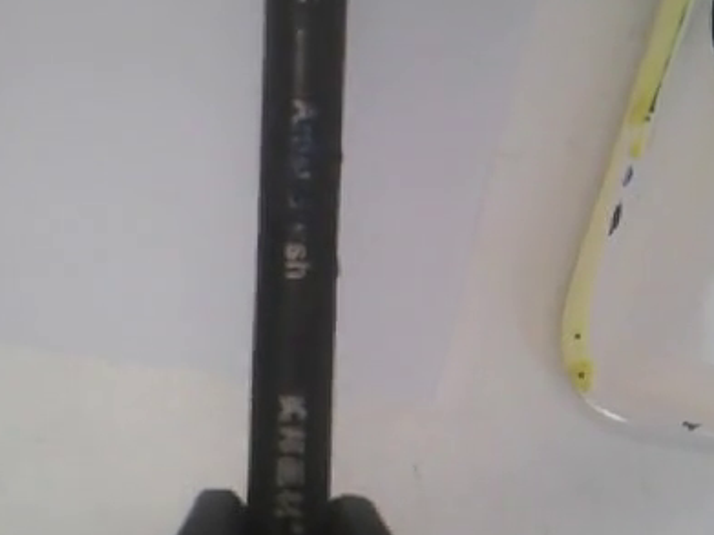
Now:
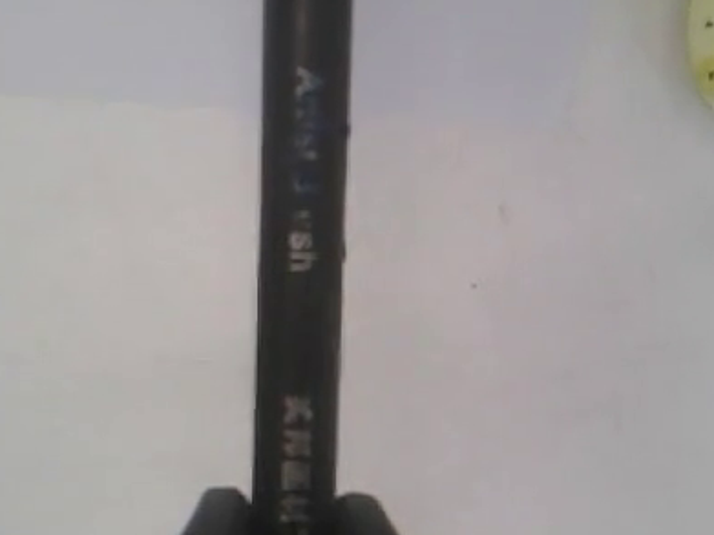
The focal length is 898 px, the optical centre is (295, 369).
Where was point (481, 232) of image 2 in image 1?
[394, 491]
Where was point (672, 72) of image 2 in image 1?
[549, 369]
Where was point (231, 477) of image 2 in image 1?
out of view
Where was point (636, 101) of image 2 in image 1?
[521, 391]
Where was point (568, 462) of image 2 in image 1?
out of view
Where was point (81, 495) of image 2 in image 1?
out of view
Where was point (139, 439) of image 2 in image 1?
out of view
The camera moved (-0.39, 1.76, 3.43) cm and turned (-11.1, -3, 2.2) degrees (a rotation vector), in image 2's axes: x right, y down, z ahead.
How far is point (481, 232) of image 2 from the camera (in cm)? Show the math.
In image 1: (394, 491)
Lens distortion: small
Without the rotation = (394, 491) rotated by (11.1, 3, -2.2) degrees = (442, 312)
Disparity in y = 312 - 232 = 80 px
Pixels from centre = 312 - 369 = -57 px
Depth = (focal length × move down - pixels from centre × move ahead) / disparity = (898 × 1.76 - (-57) × 3.43) / 80 = (1580.48 - (-195.51)) / 80 = 1775.99 / 80 = 22.2 cm
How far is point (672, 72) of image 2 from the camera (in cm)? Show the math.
In image 1: (549, 369)
Lens distortion: small
Without the rotation = (549, 369) rotated by (11.1, 3, -2.2) degrees = (603, 180)
Disparity in y = 180 - 72 = 108 px
Pixels from centre = 180 - 369 = -189 px
Depth = (focal length × move down - pixels from centre × move ahead) / disparity = (898 × 1.76 - (-189) × 3.43) / 108 = (1580.48 - (-648.27)) / 108 = 2228.75 / 108 = 20.6 cm
